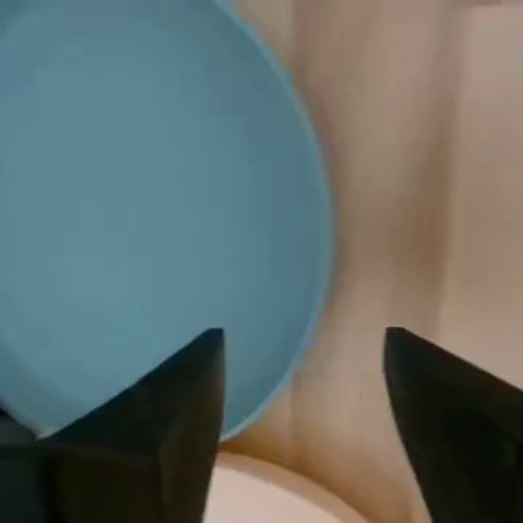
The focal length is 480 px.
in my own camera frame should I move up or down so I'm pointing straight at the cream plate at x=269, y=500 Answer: down
